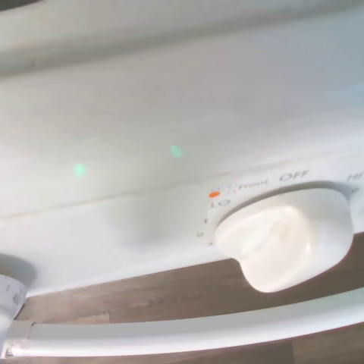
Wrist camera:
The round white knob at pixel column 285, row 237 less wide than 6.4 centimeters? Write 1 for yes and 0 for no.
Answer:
1
